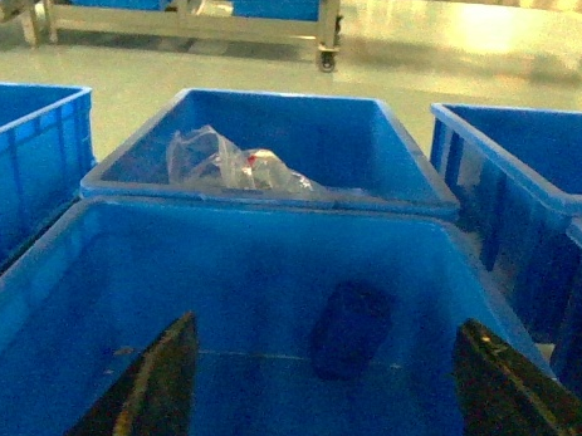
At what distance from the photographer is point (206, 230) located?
1.464 ft

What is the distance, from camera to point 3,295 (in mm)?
301

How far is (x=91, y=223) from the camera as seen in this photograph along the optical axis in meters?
0.42

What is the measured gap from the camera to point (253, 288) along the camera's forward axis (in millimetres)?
466

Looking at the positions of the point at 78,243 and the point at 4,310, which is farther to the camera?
the point at 78,243

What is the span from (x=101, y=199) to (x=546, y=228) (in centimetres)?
41.5

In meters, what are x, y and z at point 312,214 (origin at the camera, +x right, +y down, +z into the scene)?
(0.018, -0.003, 0.440)

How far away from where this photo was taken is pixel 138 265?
0.46 metres

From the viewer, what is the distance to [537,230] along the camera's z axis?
0.50 m

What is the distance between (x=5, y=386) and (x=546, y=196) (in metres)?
0.47

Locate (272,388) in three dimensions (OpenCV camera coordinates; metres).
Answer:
(-0.017, 0.154, 0.453)

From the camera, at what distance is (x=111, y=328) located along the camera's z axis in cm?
47.2

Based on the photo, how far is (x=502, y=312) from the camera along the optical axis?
318 millimetres

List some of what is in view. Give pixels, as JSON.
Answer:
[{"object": "clear plastic bag", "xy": [239, 163]}]

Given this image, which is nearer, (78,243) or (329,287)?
(78,243)

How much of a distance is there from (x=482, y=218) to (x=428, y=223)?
0.852 feet

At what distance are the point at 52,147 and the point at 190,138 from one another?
0.717ft

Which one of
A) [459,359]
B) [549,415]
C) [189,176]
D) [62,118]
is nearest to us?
[549,415]
